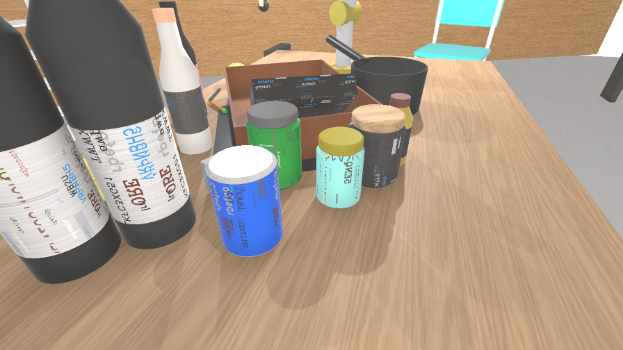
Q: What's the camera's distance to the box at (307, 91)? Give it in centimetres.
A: Estimated at 52.1 centimeters.
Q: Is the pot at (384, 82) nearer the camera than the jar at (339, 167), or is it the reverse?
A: It looks like the jar is nearer.
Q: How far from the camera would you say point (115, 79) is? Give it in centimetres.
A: Somewhere near 26.3 centimeters.
